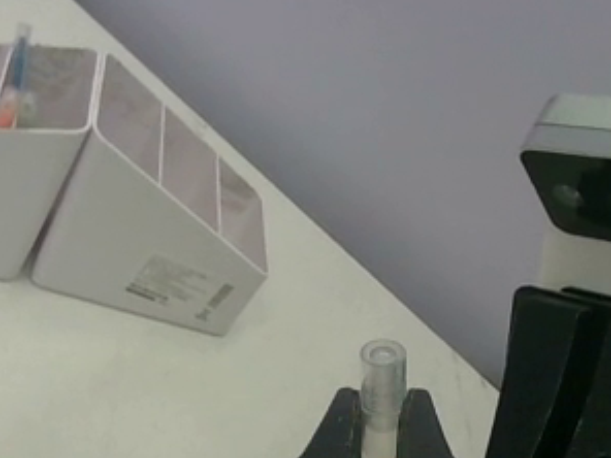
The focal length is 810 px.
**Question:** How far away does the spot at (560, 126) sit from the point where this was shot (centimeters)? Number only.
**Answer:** 22.5

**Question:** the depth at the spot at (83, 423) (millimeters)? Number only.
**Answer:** 503

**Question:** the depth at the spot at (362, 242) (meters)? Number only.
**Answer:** 0.825

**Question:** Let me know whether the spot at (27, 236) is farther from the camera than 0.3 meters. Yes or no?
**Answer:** Yes.

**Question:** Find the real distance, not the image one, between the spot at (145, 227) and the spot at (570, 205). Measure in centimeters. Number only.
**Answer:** 35.2

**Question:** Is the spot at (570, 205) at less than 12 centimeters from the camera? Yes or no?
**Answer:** No.

